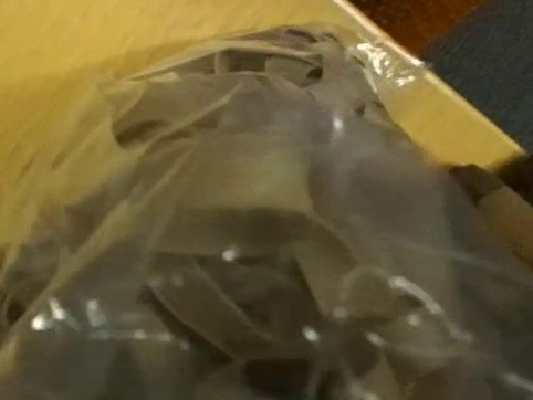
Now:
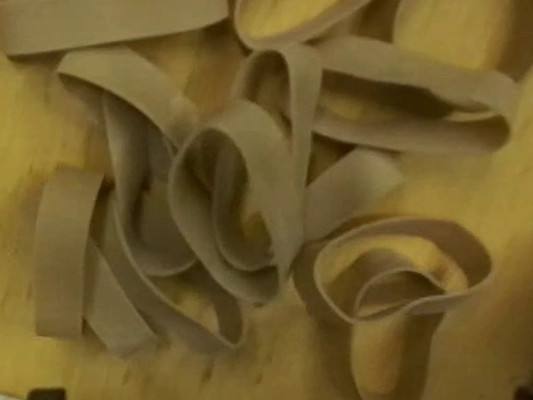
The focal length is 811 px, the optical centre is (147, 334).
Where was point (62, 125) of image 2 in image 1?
out of view
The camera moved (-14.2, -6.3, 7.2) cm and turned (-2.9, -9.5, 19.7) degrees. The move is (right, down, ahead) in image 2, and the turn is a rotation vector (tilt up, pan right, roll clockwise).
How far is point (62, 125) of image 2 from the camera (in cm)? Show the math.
In image 1: out of view, so can't triangulate
Depth by eye ≈ 21.4 cm
